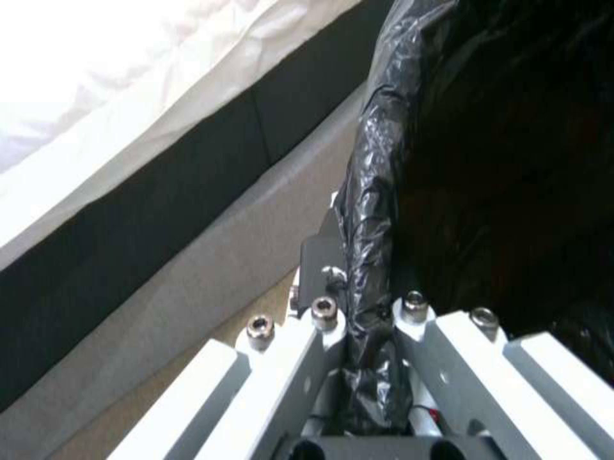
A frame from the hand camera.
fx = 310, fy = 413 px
Quick one: pixel (177,154) nearer the lens than pixel (101,128)? (Y/N)
Answer: N
Is pixel (148,335) less than 100 centimeters from the camera? (Y/N)
Answer: Y
37 centimeters — is pixel (67,428) closer than that to the camera? (Y/N)
Answer: N
